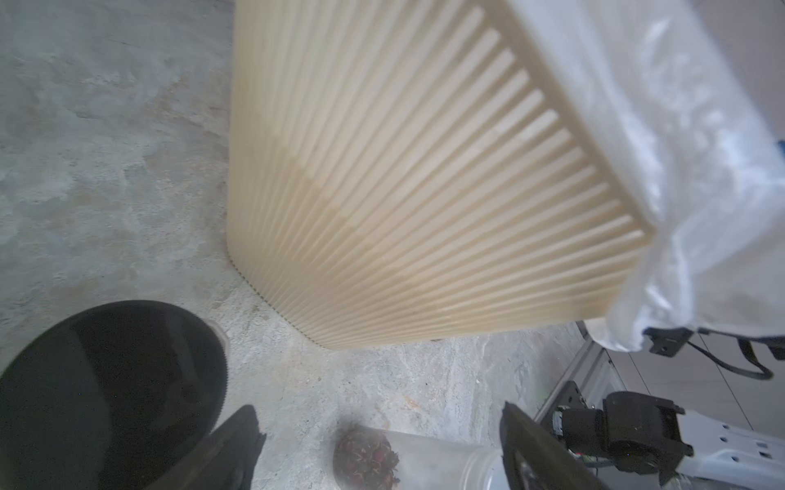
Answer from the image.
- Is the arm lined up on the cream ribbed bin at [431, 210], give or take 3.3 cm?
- No.
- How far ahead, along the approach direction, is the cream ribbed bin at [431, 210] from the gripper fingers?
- Approximately 3 cm.
